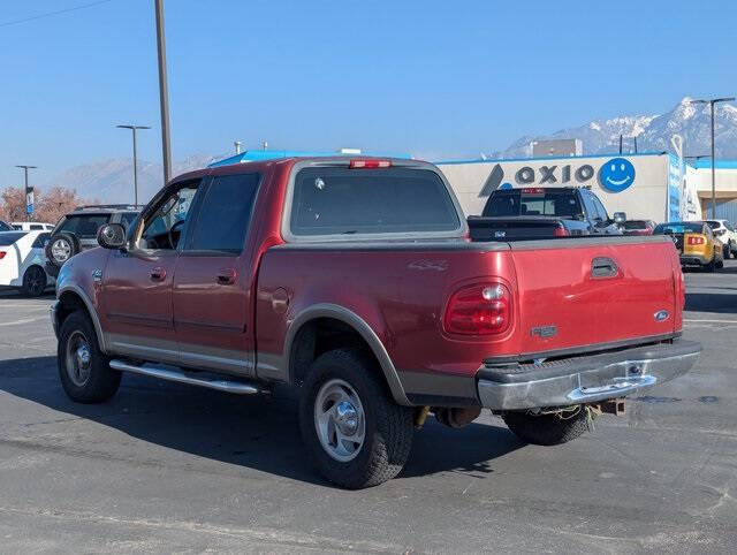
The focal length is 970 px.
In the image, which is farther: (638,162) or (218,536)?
(638,162)

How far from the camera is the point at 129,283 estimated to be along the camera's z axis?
7.79 metres

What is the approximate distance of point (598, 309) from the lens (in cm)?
566

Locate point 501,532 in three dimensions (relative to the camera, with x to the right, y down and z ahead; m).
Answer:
(0.70, 1.35, 5.14)

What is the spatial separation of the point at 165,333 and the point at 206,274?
0.81m

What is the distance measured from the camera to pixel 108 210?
1995cm

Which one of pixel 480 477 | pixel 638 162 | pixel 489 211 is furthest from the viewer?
pixel 638 162

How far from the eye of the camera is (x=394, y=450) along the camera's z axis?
18.9 ft

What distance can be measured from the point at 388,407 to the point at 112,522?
1687 mm

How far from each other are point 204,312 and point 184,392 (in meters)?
2.69

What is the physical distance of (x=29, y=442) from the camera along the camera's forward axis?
7.34 m

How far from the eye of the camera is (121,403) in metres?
8.87

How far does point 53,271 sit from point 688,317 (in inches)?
432

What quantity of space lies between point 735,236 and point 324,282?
36.9 metres

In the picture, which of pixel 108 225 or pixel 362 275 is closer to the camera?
pixel 362 275

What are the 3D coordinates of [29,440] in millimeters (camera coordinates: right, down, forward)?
(-2590, 1245, 7426)

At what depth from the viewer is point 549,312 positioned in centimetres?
540

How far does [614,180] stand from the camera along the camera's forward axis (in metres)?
44.5

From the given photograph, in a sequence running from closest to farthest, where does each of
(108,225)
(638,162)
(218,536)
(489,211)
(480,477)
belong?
1. (218,536)
2. (480,477)
3. (108,225)
4. (489,211)
5. (638,162)

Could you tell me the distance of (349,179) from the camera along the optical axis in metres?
7.09

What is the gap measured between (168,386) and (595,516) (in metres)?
5.37

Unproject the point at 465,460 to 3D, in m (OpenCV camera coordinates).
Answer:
(0.67, 1.25, 6.68)

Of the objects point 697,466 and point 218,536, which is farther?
point 697,466
